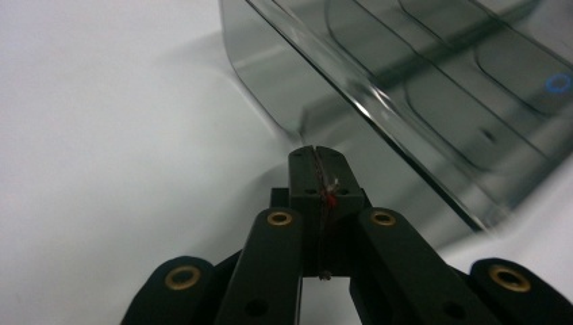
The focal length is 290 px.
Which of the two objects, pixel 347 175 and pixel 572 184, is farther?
pixel 572 184

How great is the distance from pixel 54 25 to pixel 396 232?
188mm

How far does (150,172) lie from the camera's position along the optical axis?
4.51 inches

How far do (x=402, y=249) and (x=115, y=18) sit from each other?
18.0 cm

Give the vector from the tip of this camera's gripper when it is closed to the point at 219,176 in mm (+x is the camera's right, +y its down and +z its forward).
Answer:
(-36, -2, 3)

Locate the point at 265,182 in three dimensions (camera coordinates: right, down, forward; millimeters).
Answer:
(-8, 8, 118)

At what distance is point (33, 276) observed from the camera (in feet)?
0.303

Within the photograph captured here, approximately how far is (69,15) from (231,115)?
0.361ft

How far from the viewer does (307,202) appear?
0.077m

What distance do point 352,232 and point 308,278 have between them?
35 mm

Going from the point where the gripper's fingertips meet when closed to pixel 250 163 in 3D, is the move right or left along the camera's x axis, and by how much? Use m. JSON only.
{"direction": "left", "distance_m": 0.024}

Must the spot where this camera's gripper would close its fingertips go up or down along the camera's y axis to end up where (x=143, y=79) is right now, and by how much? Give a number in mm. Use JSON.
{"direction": "up", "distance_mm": 47}

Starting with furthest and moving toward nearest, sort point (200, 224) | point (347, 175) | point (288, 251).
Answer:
1. point (200, 224)
2. point (347, 175)
3. point (288, 251)

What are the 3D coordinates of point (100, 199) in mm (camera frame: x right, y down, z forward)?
(-68, 13, 107)

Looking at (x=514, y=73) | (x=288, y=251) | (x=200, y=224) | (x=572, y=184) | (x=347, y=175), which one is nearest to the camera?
(x=288, y=251)

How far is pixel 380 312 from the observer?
60 mm

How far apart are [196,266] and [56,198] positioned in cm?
8.0

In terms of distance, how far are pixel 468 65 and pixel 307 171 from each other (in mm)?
137

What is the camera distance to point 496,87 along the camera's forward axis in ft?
0.523

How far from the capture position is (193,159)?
119 mm

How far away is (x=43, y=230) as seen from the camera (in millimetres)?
99

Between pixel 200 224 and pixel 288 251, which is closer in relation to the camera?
pixel 288 251

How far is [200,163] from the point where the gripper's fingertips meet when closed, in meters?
0.045

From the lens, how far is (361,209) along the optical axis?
0.078 metres

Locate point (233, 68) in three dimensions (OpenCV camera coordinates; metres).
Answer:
(-0.027, -0.047, 0.147)

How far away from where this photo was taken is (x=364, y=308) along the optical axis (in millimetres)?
68
